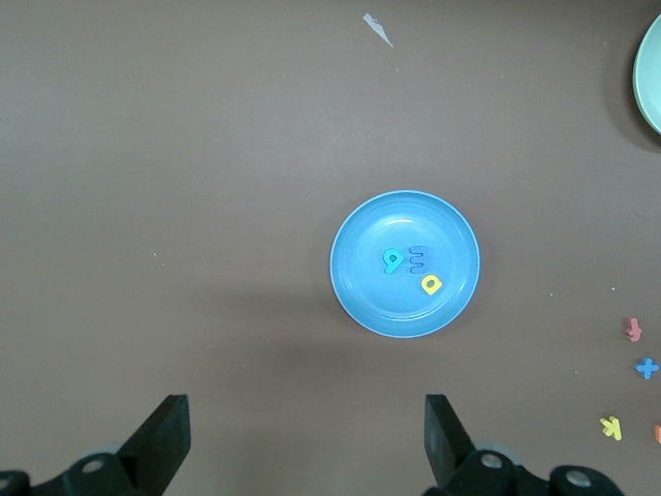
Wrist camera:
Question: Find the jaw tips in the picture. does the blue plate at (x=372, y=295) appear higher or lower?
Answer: In the picture, the blue plate at (x=372, y=295) appears higher than the jaw tips.

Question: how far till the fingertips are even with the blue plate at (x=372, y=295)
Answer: Around 14.9 inches forward.

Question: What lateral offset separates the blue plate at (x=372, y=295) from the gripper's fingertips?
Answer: I'd say 2.4 inches right.

